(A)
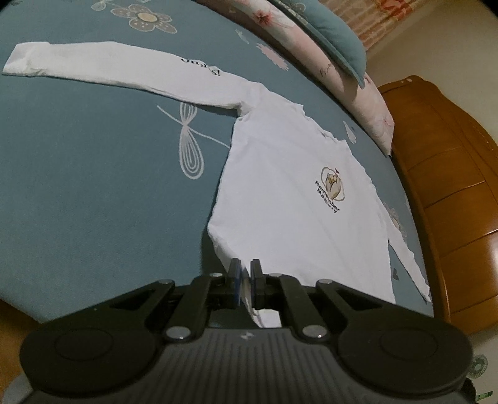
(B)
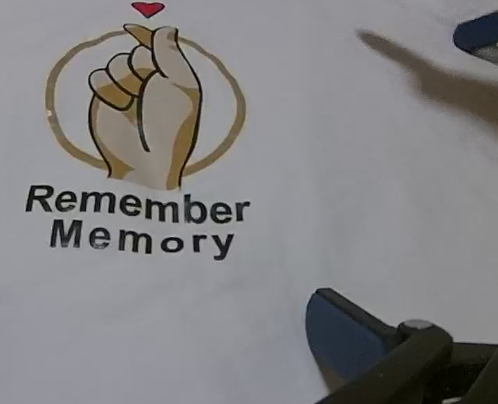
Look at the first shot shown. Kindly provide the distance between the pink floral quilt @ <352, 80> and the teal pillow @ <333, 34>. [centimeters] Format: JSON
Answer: {"value_cm": 23.0}
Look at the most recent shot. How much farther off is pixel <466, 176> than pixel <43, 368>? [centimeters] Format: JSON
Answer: {"value_cm": 8.3}
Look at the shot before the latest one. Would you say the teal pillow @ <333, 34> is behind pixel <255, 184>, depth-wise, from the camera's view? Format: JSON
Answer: {"value": true}
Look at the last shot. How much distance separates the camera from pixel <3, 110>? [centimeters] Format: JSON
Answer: {"value_cm": 17.6}
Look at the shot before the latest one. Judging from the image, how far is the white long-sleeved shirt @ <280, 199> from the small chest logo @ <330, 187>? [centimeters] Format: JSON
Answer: {"value_cm": 16.8}
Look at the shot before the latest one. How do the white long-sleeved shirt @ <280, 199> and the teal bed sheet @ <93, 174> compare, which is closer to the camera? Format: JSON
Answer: {"value": "teal bed sheet"}
